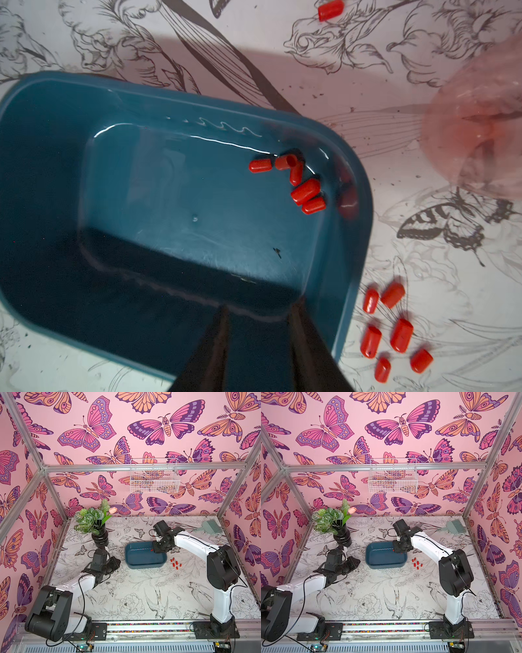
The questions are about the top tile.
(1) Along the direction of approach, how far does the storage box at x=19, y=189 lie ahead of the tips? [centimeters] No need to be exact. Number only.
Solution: 8
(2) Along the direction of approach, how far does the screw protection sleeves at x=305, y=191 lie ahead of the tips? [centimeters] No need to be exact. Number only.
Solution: 9
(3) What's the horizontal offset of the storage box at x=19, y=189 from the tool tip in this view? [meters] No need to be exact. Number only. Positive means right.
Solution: -0.18
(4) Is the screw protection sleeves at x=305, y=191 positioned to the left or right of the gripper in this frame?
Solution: right
